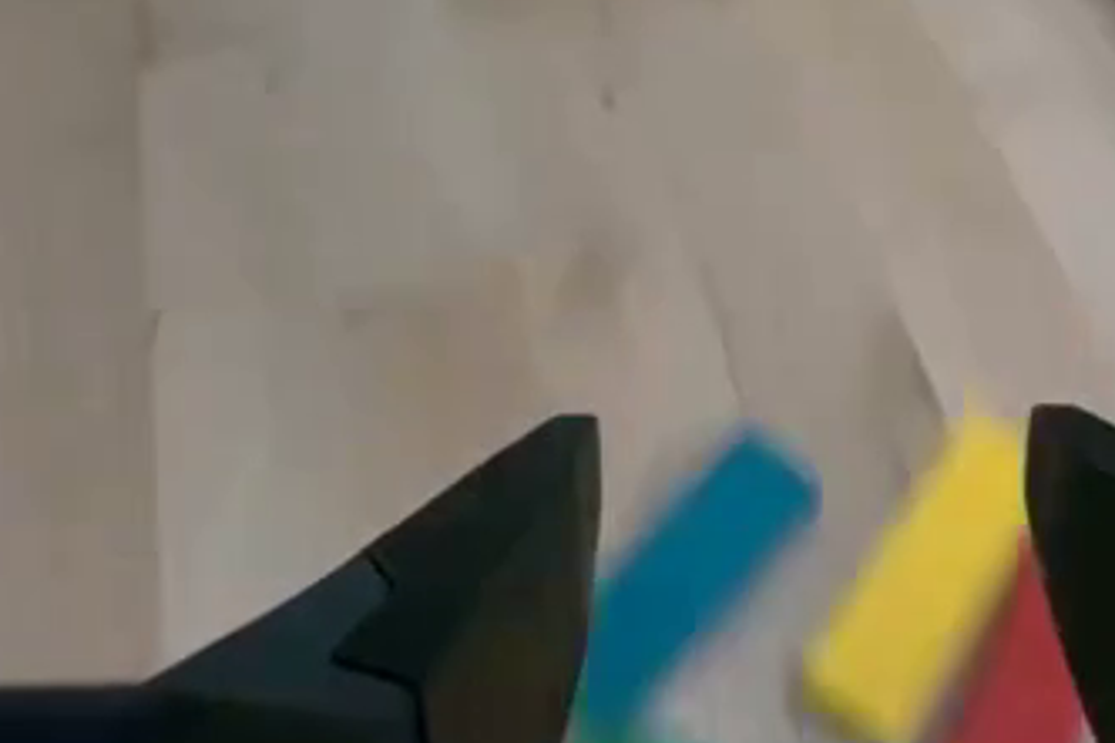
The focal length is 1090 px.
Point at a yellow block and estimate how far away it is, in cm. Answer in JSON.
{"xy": [908, 623], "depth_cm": 22.6}
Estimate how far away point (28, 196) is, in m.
0.292
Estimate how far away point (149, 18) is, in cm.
32.8
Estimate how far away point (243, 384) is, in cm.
26.5
